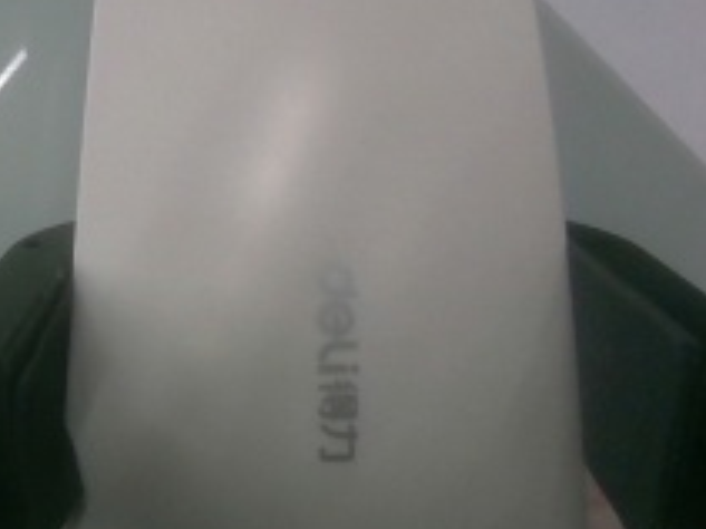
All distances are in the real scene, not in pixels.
The segment joining the point at [152, 58] and the point at [118, 296] has a length of 0.03 m.
The distance between the lens and the point at [148, 346] is 0.08 m.
The point at [513, 430] lies at roughly 0.09 m from the camera.
Looking through the camera, the point at [152, 58] is about 0.09 m away.
